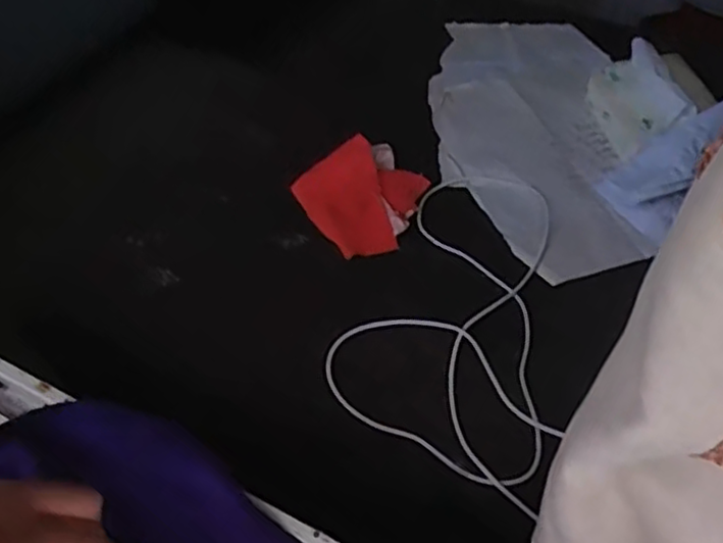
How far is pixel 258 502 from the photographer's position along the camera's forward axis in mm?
332

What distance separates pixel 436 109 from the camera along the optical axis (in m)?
0.727

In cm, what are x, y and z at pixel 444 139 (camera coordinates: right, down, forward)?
(8.4, -13.3, 69.9)

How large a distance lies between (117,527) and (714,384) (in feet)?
0.904

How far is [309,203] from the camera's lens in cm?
62.0

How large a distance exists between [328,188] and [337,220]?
0.109ft

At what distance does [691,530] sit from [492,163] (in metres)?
0.479

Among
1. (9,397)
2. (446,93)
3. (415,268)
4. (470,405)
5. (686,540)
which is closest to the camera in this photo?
(686,540)

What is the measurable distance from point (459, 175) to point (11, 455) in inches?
17.56

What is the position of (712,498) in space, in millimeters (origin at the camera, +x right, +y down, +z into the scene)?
(122, 79, 236)

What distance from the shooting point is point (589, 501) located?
276 mm

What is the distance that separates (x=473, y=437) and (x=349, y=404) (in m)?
0.095

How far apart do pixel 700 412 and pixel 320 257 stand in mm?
444

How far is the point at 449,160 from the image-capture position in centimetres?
67.6

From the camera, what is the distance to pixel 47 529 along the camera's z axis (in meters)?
0.262

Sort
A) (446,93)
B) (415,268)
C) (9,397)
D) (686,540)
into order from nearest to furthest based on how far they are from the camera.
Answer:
(686,540), (9,397), (415,268), (446,93)

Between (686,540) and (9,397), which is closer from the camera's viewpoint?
(686,540)

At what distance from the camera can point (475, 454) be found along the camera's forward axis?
18.65 inches

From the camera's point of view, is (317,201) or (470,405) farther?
(317,201)

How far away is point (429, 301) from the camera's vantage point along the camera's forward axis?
58.1 centimetres

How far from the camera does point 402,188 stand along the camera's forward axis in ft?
2.084

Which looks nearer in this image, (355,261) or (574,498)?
(574,498)

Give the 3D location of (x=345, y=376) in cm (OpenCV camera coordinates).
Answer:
(-1.2, 7.9, 52.7)
